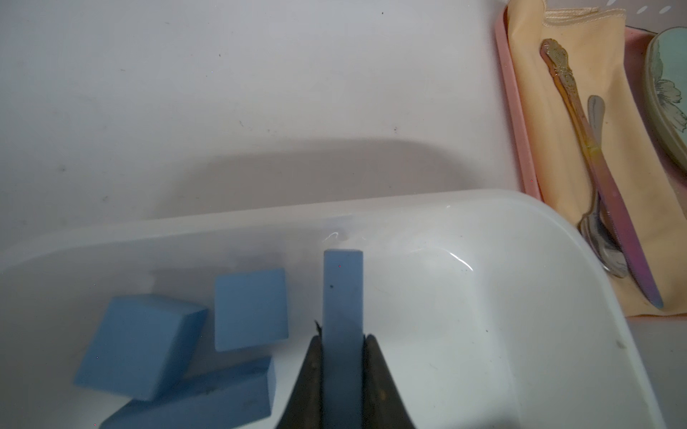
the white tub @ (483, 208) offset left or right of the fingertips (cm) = 6.7 to the right
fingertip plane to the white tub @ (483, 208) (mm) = 39
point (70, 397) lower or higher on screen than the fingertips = lower
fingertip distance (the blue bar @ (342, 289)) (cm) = 2.7
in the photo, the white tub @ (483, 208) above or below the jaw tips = above
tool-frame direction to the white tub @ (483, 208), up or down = up
